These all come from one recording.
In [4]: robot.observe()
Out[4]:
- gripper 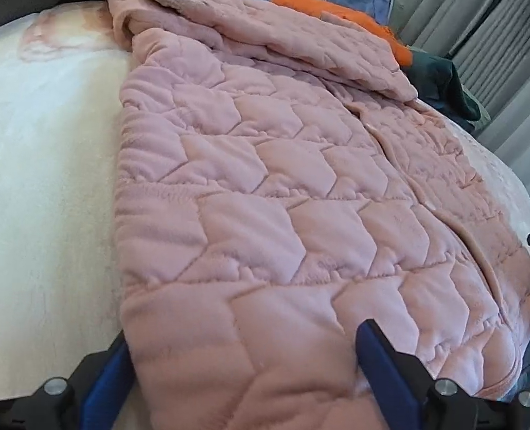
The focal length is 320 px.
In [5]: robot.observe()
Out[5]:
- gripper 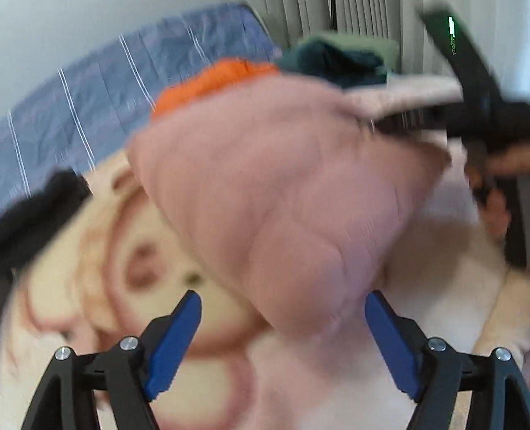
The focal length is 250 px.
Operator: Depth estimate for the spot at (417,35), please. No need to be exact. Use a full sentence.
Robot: In camera coordinates, the spot at (417,35) has a depth of 78 cm.
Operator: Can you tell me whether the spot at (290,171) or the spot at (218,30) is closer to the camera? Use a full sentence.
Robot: In this photo, of the spot at (290,171) and the spot at (218,30), the one closer to the camera is the spot at (290,171).
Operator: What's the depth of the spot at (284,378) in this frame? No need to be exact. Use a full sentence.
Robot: The spot at (284,378) has a depth from the camera of 12 cm.
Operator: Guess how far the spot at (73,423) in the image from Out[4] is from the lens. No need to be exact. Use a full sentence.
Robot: The spot at (73,423) in the image from Out[4] appears at a camera distance of 6 cm.
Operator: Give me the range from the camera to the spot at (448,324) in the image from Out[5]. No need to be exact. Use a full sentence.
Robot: The image puts the spot at (448,324) in the image from Out[5] at a depth of 12 cm.
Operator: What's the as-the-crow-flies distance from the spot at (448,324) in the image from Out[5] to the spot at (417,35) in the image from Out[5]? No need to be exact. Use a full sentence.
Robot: Measured point to point, the spot at (448,324) in the image from Out[5] and the spot at (417,35) in the image from Out[5] are 124 cm apart.
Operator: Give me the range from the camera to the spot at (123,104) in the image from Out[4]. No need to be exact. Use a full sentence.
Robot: The spot at (123,104) in the image from Out[4] sits 16 cm from the camera.
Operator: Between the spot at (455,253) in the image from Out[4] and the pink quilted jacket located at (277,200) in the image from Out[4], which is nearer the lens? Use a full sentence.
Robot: Of the pink quilted jacket located at (277,200) in the image from Out[4] and the spot at (455,253) in the image from Out[4], the one in front from the camera's view is the pink quilted jacket located at (277,200) in the image from Out[4].
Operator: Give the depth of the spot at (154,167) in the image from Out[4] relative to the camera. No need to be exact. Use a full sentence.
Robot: The spot at (154,167) in the image from Out[4] sits 14 cm from the camera.
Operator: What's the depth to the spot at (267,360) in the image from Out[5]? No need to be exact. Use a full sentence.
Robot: Measured from the camera, the spot at (267,360) in the image from Out[5] is 13 cm away.
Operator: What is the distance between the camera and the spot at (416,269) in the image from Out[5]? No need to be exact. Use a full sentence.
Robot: Relative to the camera, the spot at (416,269) in the image from Out[5] sits at a depth of 16 cm.
